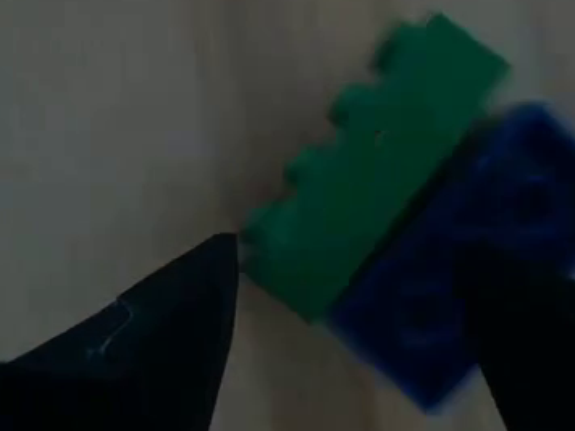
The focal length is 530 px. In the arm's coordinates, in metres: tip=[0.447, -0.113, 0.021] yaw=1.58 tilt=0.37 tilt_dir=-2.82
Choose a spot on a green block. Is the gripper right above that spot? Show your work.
Green block: pixel (402, 120)
Going straight down, the gripper lands at: (352, 255)
Offset right in the picture ≈ 0.010 m
Offset up in the picture ≈ 0.027 m
Picture right, in the arm's axes = (cos(yaw), sin(yaw)) = (cos(1.58), sin(1.58)) = (-0.009, 1.000)
Picture up, in the arm's axes = (-sin(yaw), cos(yaw)) = (-1.000, -0.009)
Move = offset right × picture right + offset up × picture up = 0.010 × (-0.009, 1.000) + 0.027 × (-1.000, -0.009) = (-0.027, 0.010) m
New position = tip + move = (0.447, -0.113) + (-0.027, 0.010) = (0.420, -0.103) m
Distance to move = √((-0.027)² + 0.010²) = 0.029 m
Lined up (within 0.02 m)? 0.029 ≥ 0.02, so no
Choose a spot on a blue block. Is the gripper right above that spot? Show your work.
Blue block: pixel (528, 196)
Going straight down, the gripper lands at: (352, 255)
Offset right in the picture ≈ 0.035 m
Offset up in the picture ≈ 0.013 m
Picture right, in the arm's axes = (cos(yaw), sin(yaw)) = (cos(1.58), sin(1.58)) = (-0.009, 1.000)
Picture up, in the arm's axes = (-sin(yaw), cos(yaw)) = (-1.000, -0.009)
Move = offset right × picture right + offset up × picture up = 0.035 × (-0.009, 1.000) + 0.013 × (-1.000, -0.009) = (-0.013, 0.035) m
New position = tip + move = (0.447, -0.113) + (-0.013, 0.035) = (0.434, -0.078) m
Distance to move = √((-0.013)² + 0.035²) = 0.037 m
Lined up (within 0.02 m)? 0.037 ≥ 0.02, so no
